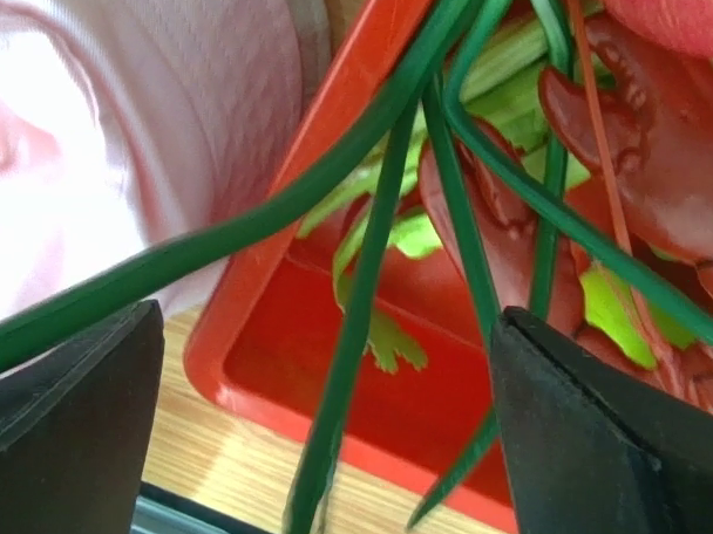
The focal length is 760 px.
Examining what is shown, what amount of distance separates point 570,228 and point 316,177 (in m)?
0.079

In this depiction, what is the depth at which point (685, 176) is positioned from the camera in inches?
8.47

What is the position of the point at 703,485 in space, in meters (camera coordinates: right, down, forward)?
(0.029, 0.018, 0.066)

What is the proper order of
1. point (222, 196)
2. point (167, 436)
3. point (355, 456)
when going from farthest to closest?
point (167, 436), point (355, 456), point (222, 196)

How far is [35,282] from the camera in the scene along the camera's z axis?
229mm

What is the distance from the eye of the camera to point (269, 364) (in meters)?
0.265

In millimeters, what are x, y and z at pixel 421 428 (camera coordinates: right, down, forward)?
(24, 59, 284)

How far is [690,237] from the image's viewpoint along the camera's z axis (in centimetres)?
21.8

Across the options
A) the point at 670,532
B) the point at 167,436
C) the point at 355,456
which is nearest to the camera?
the point at 670,532

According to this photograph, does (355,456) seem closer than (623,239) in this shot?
No

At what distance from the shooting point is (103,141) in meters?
0.180

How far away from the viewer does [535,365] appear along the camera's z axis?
0.381 ft

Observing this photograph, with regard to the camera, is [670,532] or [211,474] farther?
[211,474]

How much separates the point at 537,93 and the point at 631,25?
0.040 m

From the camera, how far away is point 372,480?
397mm

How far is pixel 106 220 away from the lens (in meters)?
0.188

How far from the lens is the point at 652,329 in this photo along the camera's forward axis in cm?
22.4

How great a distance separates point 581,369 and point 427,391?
19.5cm

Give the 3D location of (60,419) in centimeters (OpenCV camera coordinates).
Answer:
(-3.7, 1.9, 9.5)

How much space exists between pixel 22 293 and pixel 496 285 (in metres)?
0.145

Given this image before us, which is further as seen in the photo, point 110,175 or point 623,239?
point 623,239

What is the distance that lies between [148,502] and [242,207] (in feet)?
0.807

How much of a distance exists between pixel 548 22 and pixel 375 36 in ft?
0.201
